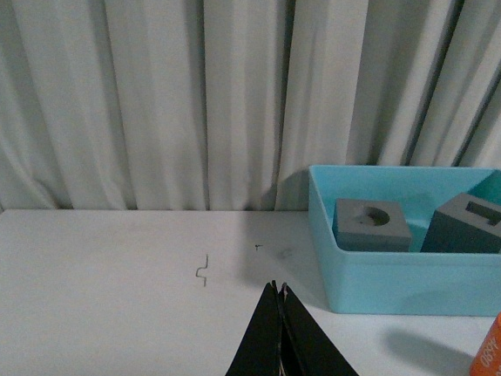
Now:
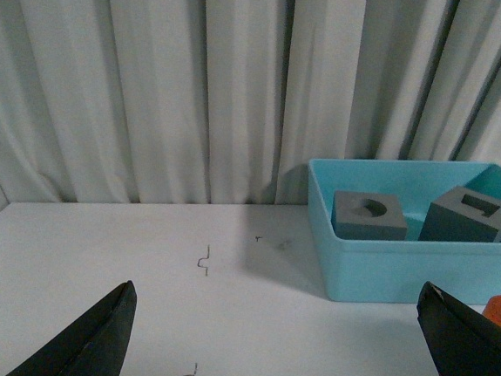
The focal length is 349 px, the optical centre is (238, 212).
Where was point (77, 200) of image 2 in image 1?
[72, 206]
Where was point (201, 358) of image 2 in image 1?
[200, 375]
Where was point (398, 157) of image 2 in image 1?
[400, 163]
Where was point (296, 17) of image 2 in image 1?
[297, 21]
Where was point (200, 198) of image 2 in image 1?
[199, 205]
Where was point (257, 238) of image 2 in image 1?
[257, 246]
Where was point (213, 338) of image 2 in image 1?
[211, 353]
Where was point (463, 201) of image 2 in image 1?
[468, 208]
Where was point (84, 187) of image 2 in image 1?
[80, 193]
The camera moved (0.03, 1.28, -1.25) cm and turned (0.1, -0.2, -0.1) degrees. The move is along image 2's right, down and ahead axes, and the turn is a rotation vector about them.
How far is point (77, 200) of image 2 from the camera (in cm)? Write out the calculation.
Same point in image 1: (72, 206)
Lens distortion: small
Without the rotation = (72, 206) rotated by (-0.1, 0.2, 0.1) degrees = (74, 206)
Shift in y = 206 - 200 = 6 px, too small to triangulate
Estimated depth ≈ 66.4 cm
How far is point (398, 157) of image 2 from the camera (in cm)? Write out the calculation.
Same point in image 1: (400, 163)
Lens distortion: small
Without the rotation = (400, 163) rotated by (-0.1, 0.2, 0.1) degrees = (402, 164)
Shift in y = 164 - 157 = 7 px, too small to triangulate
Estimated depth ≈ 61.6 cm
